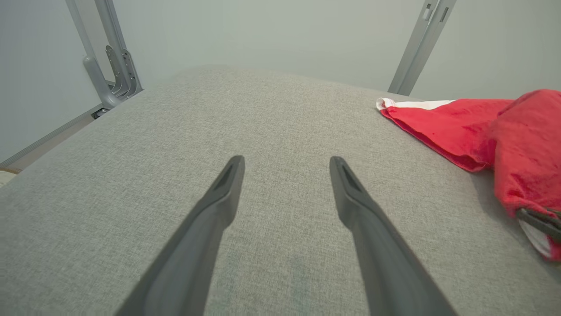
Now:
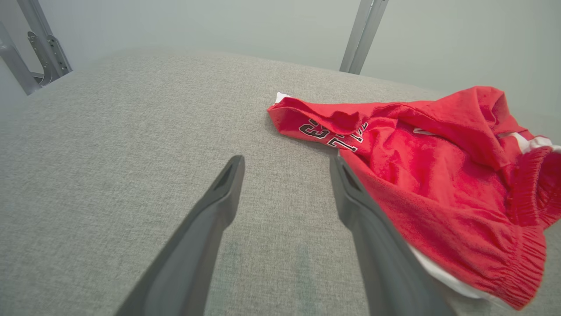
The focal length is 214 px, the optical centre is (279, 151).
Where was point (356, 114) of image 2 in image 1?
moved
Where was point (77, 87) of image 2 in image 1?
[160, 102]
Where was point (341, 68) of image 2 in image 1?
[391, 86]
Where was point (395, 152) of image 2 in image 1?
moved
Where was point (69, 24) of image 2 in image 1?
[140, 40]
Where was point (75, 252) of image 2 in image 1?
hidden
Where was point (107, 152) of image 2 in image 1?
[192, 167]
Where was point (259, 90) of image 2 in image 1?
[321, 113]
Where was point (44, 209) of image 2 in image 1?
[142, 215]
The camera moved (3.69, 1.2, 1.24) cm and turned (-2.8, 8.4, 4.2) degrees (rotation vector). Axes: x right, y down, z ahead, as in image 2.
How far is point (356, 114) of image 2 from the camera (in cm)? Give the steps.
Same point in image 1: it moved, so can't triangulate
Depth ≈ 18.2 cm
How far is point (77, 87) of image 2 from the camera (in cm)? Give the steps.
Same point in image 1: (160, 102)
Lens distortion: too large to triangulate
Depth ≈ 26.3 cm
